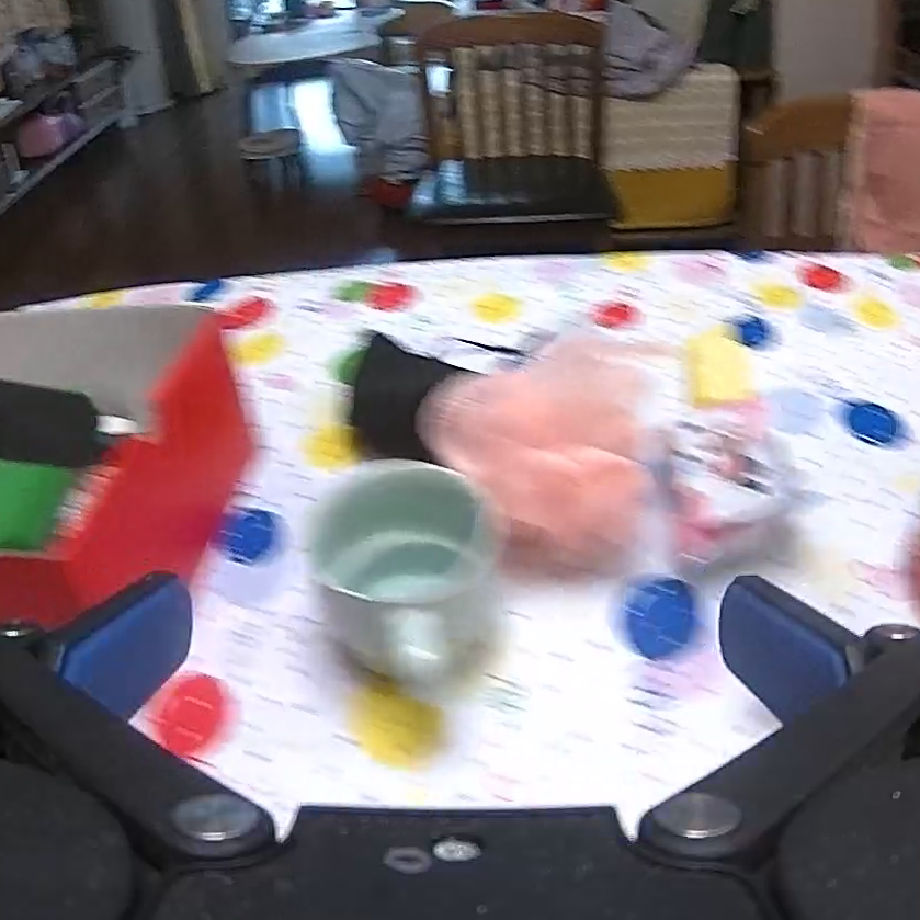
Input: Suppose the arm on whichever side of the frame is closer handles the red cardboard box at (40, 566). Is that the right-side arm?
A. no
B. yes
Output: A.
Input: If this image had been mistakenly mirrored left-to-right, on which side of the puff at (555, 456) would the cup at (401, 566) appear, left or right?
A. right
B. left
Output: A.
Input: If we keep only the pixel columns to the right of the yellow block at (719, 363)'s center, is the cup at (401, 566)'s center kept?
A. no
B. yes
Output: A.
